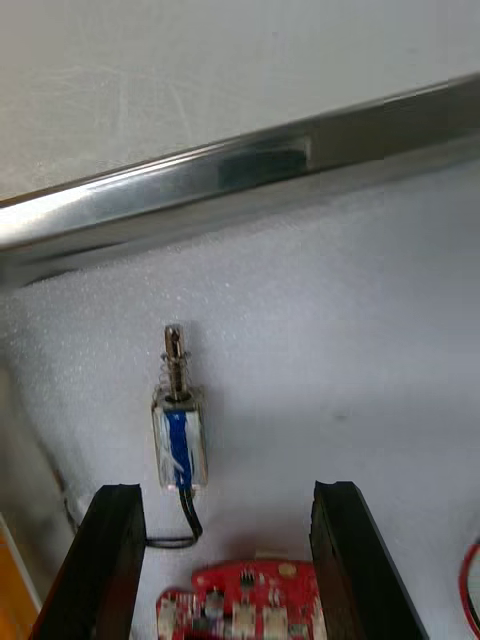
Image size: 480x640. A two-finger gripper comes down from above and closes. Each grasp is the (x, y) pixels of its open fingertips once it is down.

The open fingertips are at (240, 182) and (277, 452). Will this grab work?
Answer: No

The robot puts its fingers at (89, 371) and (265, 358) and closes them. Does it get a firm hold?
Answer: Yes

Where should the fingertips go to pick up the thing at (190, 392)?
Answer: [[131, 432], [241, 425]]

